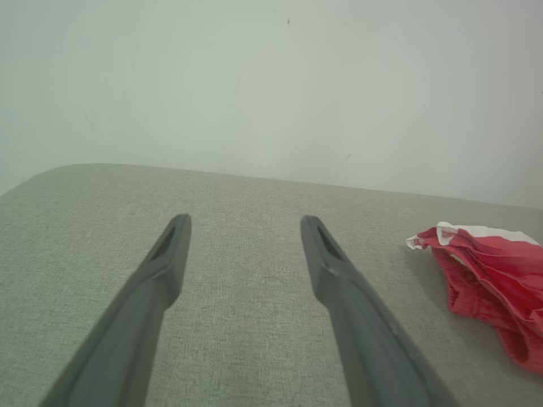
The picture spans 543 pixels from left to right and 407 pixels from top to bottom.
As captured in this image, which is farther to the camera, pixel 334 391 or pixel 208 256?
pixel 208 256

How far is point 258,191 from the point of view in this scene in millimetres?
408

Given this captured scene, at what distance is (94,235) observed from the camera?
0.878ft

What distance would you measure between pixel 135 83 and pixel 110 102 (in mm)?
71

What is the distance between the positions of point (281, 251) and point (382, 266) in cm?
10.4

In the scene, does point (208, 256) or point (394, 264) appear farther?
point (394, 264)

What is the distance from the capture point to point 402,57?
573mm

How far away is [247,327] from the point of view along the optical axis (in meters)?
0.209

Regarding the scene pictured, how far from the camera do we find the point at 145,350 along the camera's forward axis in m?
0.062

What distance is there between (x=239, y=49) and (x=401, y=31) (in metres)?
0.308

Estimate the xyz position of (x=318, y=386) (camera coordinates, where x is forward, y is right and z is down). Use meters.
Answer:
(0.183, 0.032, 0.125)

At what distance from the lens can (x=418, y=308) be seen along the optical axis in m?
0.255

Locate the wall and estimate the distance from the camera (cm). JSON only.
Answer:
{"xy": [235, 85], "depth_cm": 56.3}

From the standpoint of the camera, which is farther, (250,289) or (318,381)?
(250,289)

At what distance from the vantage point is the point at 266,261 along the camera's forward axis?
270 mm

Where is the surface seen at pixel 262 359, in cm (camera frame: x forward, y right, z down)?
(19.1, -0.6, 11.2)

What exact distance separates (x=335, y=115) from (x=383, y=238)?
0.356m

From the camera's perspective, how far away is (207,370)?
0.177 metres
